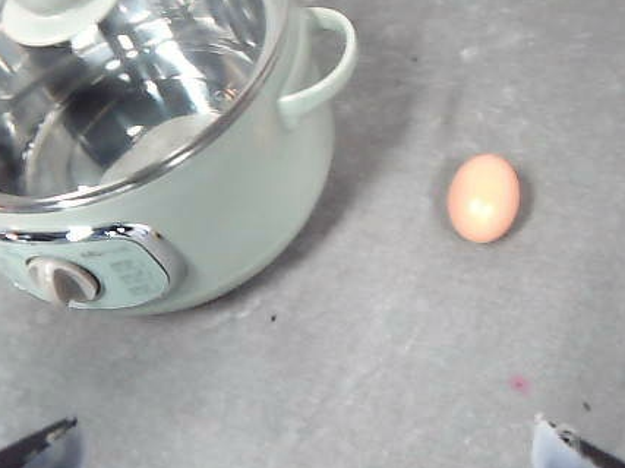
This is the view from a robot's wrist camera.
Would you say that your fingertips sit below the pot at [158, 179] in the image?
yes
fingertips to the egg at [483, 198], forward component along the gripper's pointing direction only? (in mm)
278 millimetres
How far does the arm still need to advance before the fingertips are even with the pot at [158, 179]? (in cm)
21.3 centimetres
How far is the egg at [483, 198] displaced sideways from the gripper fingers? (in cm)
right 9.7 centimetres
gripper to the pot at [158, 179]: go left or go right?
left
